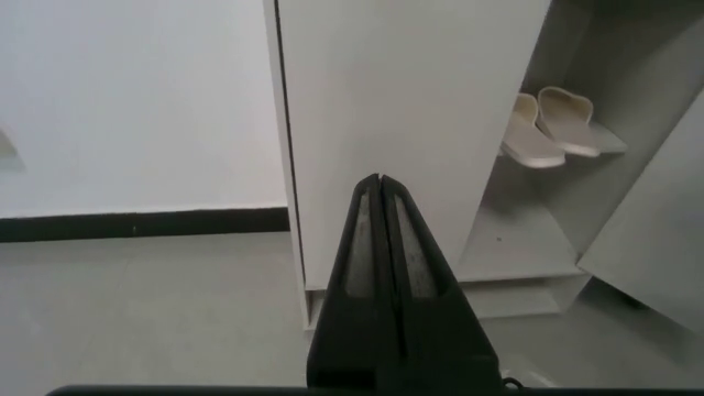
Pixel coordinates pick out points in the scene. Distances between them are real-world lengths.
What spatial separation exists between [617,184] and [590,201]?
2.97 inches

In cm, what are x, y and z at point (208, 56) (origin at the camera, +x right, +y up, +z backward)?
(-25.6, 26.4, -65.1)

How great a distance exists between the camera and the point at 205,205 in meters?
0.87

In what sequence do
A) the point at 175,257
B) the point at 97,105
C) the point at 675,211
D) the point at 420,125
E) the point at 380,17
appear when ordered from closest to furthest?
the point at 380,17 < the point at 420,125 < the point at 675,211 < the point at 97,105 < the point at 175,257

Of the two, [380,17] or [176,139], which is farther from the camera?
[176,139]

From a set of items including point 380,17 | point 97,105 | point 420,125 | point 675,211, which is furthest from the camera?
point 97,105

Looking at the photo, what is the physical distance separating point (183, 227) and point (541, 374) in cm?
85.7

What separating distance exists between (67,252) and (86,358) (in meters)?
0.31

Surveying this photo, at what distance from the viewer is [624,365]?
714 millimetres

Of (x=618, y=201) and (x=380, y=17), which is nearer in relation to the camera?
(x=380, y=17)

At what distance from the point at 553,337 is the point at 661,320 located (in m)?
0.26

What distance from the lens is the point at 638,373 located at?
0.70 meters

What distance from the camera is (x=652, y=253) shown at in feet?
1.91

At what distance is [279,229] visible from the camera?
92.7cm

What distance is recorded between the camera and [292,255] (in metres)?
0.88

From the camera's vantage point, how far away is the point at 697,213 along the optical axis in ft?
1.69

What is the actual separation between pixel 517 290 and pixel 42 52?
103.3 centimetres

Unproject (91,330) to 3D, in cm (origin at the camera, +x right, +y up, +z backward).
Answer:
(-53.0, -26.4, -73.8)

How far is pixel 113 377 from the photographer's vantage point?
65.2cm

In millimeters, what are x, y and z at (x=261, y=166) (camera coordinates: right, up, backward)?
(-199, 80, -812)

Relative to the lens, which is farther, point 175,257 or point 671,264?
point 175,257

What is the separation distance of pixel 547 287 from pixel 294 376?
1.904ft

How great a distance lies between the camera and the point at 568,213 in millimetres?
746
